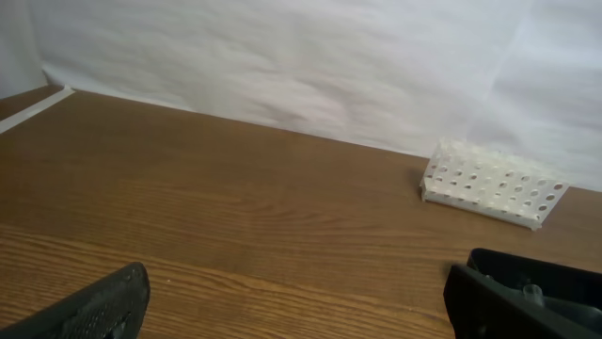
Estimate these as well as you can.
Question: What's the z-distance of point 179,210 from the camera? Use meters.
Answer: Somewhere near 0.38 meters.

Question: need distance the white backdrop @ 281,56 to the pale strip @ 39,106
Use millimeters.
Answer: 454 millimeters or so.

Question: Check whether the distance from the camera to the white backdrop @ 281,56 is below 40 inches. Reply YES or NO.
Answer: YES

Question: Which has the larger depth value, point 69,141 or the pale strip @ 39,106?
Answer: The pale strip @ 39,106, I'd say.

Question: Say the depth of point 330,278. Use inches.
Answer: Its depth is about 13 inches.

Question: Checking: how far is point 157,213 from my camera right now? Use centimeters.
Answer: I'd say 37 centimeters.

